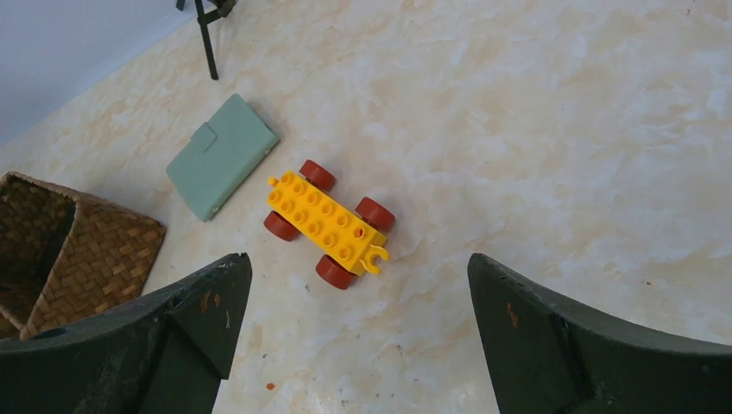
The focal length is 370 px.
**depth from camera for the orange toy block at (326, 216)
Use millimetres. Return JSON.**
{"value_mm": 259}

**Nearer to camera: the spot at pixel (197, 376), or the spot at pixel (418, 109)? Return JSON.**
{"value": "spot at pixel (197, 376)"}

**Need depth of the spot at pixel (529, 47) from the camera. Use millimetres. Return JSON.**
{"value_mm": 266}

**Checking: how far is the orange toy block at (326, 216) from the spot at pixel (418, 109) in millimetres? Return JSON.**
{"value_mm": 111}

**What's the range from the camera to the spot at pixel (529, 57) in millimetres? Return JSON.**
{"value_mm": 264}

**From the viewpoint of this shot, is the spot at pixel (61, 352) under 30 millimetres away? Return JSON.**
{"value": false}

**Which is closest to the camera between the spot at pixel (128, 112) and the spot at pixel (127, 388)? Return JSON.**
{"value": "spot at pixel (127, 388)"}

**What is the direct line distance between the spot at pixel (197, 376) and the spot at pixel (529, 47) in millimetres? Return JSON.**
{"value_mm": 283}

